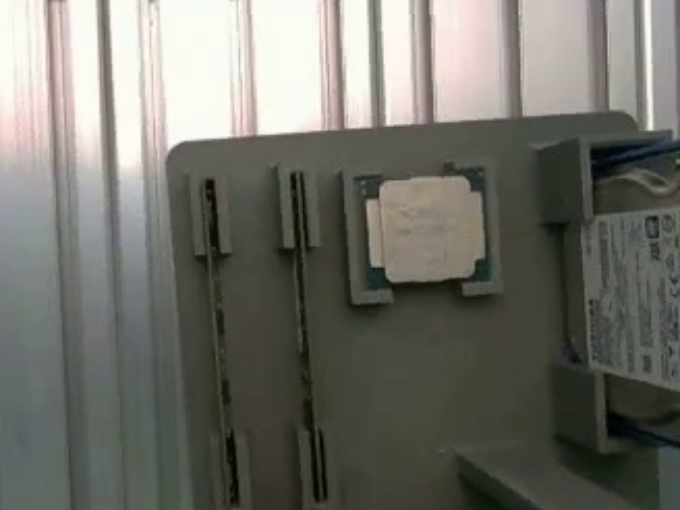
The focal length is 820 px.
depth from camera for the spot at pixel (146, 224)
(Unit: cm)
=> 35 centimetres
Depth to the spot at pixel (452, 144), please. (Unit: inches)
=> 15 inches
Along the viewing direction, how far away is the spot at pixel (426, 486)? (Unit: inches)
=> 14 inches
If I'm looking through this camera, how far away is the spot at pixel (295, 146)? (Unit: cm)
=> 36 centimetres
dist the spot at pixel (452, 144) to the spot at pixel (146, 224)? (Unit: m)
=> 0.14 metres
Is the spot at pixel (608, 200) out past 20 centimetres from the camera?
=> yep
